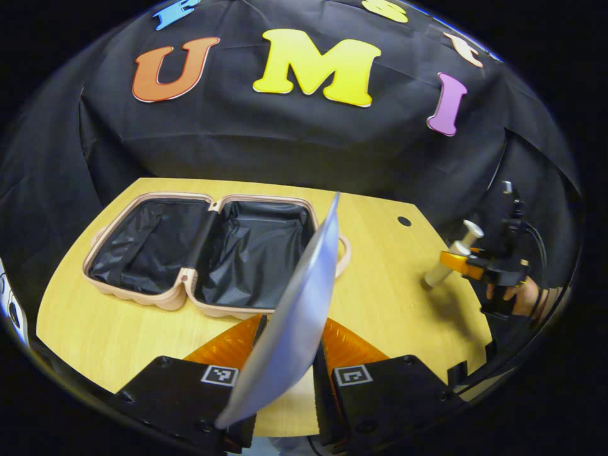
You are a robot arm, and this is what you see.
Query: How far into the scene is the flat silvery sachet located at (299, 304), counting from the camera (m)? Return JSON.
Result: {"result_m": 0.085}
Query: Find the distance between the table located at (381, 297) and the camera. Use m. Return JSON.
Result: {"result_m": 0.380}
Query: camera to the spot at (244, 138) distance pls
Use m. Return JSON.
Result: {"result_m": 0.497}
